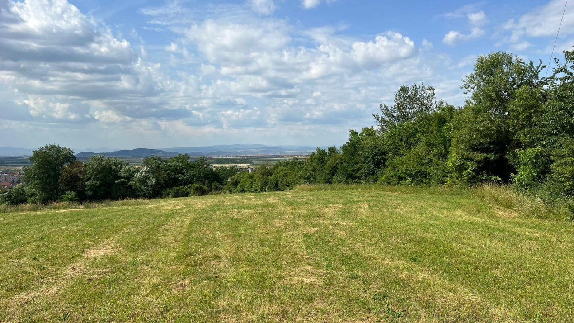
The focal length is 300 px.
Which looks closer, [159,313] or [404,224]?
[159,313]

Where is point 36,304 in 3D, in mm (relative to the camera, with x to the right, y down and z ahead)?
(-3813, 2180, 4566)

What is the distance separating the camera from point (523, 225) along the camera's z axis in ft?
30.6

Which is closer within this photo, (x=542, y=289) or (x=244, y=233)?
(x=542, y=289)

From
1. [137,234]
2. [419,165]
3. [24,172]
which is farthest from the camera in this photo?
[24,172]

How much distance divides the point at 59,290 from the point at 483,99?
20864 millimetres

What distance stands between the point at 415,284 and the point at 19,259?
27.1 ft

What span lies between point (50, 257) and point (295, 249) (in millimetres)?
5530

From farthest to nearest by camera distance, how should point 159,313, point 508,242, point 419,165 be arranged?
point 419,165, point 508,242, point 159,313

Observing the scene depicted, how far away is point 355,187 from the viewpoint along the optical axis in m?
23.7

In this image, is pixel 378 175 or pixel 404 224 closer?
pixel 404 224

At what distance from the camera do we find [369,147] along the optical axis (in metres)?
28.4

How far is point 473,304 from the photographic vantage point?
4535mm

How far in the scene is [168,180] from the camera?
40.4 m

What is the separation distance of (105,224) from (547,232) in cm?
1393

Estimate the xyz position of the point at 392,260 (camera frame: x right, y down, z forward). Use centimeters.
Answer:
(228, 212, 644)

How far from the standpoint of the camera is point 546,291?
491 cm

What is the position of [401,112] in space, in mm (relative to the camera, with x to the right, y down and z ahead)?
(15677, -6674, 41156)

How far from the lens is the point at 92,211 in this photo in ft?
49.1

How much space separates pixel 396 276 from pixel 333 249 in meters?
1.83

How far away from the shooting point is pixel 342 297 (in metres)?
4.80

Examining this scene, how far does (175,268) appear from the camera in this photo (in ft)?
19.8

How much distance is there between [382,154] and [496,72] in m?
11.3
